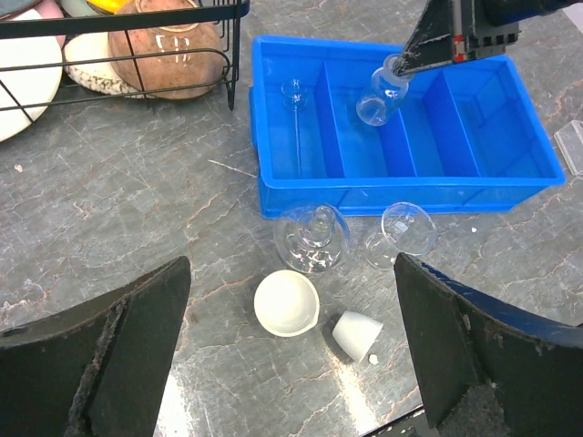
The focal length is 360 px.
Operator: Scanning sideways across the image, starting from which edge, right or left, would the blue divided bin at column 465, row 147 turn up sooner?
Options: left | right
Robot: right
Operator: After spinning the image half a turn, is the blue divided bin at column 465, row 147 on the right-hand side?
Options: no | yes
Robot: no
